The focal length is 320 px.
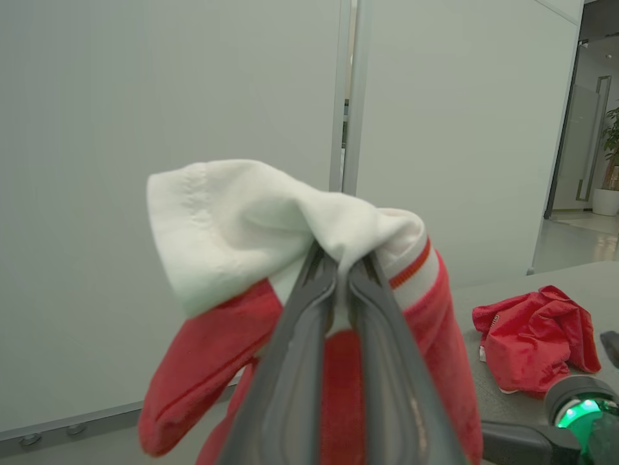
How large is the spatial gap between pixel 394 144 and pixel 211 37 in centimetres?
52.3

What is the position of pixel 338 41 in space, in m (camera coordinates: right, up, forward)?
(0.069, 0.458, 0.731)

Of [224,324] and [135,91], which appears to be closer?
[224,324]

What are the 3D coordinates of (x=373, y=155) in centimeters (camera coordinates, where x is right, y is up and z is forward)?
(17.5, 21.1, 84.9)

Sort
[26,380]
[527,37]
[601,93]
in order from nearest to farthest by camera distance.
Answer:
1. [26,380]
2. [527,37]
3. [601,93]

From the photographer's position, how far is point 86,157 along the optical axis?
0.59 meters

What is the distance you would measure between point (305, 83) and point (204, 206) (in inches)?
28.14

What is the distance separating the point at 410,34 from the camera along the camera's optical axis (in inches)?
31.74

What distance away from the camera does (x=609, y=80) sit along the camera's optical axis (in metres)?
3.63

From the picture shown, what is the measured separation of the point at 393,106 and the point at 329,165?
0.25m

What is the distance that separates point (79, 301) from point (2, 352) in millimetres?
159

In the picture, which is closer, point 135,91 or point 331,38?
point 135,91

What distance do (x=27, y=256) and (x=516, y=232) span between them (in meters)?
1.49

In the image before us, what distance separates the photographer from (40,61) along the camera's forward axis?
52.6 cm

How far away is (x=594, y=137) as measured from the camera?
3848 mm

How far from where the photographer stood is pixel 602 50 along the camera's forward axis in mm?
3524

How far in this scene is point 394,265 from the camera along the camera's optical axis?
0.09m

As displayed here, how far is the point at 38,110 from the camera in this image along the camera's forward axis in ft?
1.78

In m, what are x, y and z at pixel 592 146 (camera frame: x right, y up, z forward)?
(3.834, 1.157, 3.888)

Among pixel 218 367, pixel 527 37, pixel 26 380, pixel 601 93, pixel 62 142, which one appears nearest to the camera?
pixel 218 367

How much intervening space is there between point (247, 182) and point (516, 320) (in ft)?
1.71

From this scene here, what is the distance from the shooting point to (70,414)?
2.251 feet

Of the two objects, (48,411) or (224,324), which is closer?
(224,324)
